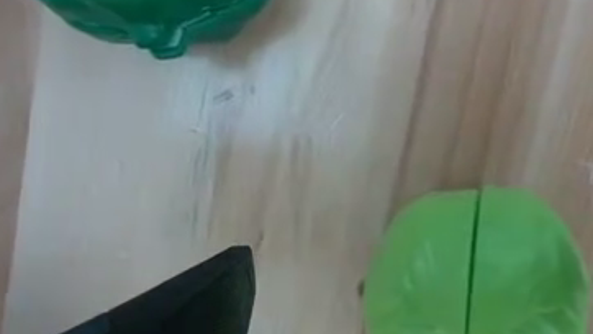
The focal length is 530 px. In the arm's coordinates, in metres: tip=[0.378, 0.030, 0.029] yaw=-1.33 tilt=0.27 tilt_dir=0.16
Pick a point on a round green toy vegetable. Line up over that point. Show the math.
Round green toy vegetable: at (477, 282)
Going straight down, the gripper lands at: (424, 266)
Gap right in the image: about 0.011 m
Gap up in the image: about -0.003 m
Image right, in the arm's axes = (cos(yaw), sin(yaw)) = (cos(-1.33), sin(-1.33)) = (0.238, -0.971)
Image up, in the arm's axes = (-sin(yaw), cos(yaw)) = (0.971, 0.238)
Move = gap right * image right + gap up * image up = 0.011 * (0.238, -0.971) + (-0.003) * (0.971, 0.238) = (0.000, -0.011) m
Goal = tip + move = (0.378, 0.030) + (0.000, -0.011) = (0.378, 0.019) m
Distance to move = sqrt(0.000^2 + (-0.011)^2) = 0.011 m
Lined up already (within 0.02 m)? 0.011 < 0.02, so yes
